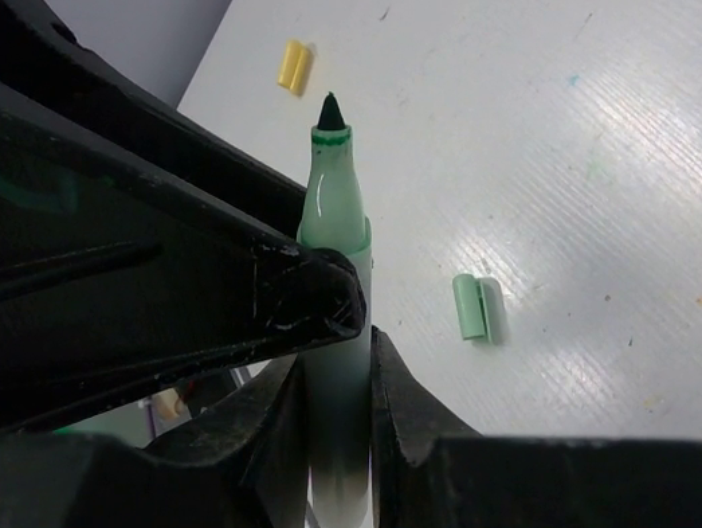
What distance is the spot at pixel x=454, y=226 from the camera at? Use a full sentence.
The z-distance from the camera to the spot at pixel x=454, y=226 is 35.4cm.
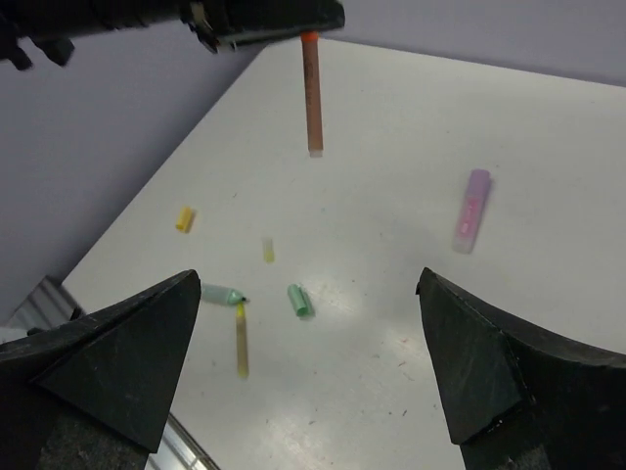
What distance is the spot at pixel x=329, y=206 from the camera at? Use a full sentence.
The z-distance from the camera to the spot at pixel x=329, y=206 is 59.0cm.
